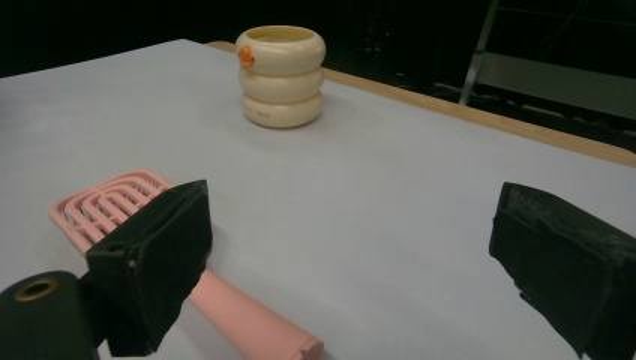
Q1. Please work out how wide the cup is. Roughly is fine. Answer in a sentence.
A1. The width across the cup works out to 9 cm.

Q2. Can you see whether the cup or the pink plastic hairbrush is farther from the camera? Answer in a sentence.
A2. Comparing the pink plastic hairbrush and the cup, the more distant object is the cup.

